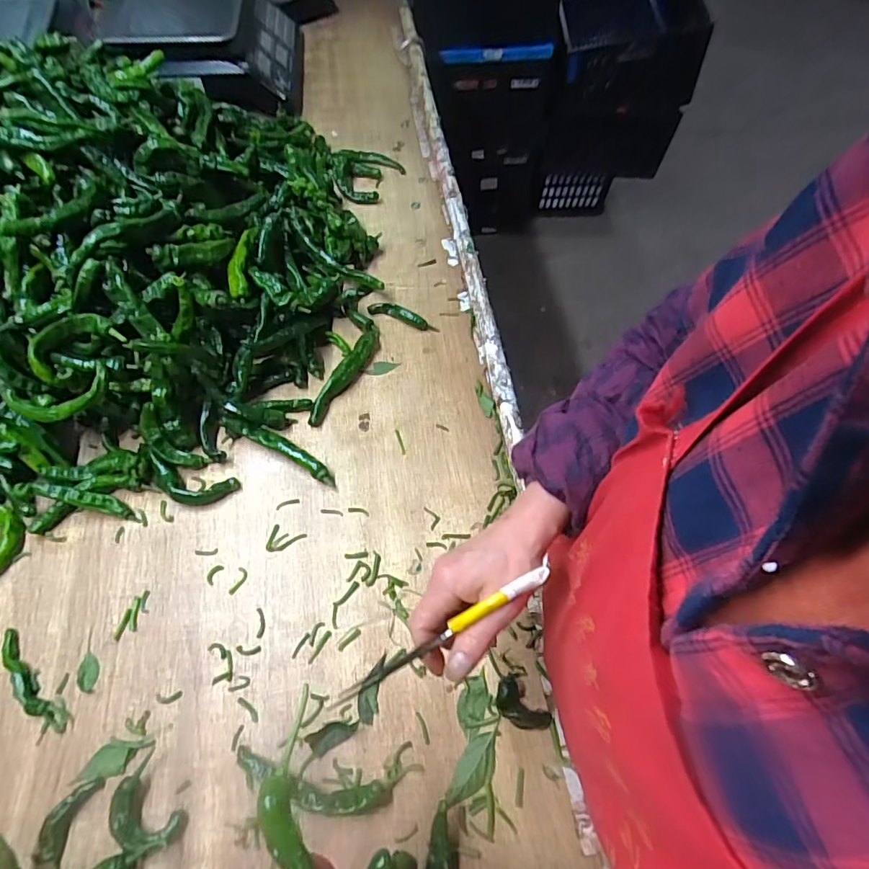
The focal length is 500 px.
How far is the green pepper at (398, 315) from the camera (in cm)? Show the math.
Edges: (367, 307), (434, 328)
Physical size ≈ 10.0 cm
Size in the image = sqrt((434 - 367)^2 + (328 - 307)^2) = 70 px
Depth = focal length * physical size / size in the image = 500 * 10.0 / 70 = 71.4 cm
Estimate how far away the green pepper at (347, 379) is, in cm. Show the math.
Edges: (379, 332), (309, 419)
Physical size ≈ 14.5 cm
Size in the image = sqrt((379 - 309)^2 + (419 - 332)^2) = 112 px
Depth = focal length * physical size / size in the image = 500 * 14.5 / 112 = 64.7 cm
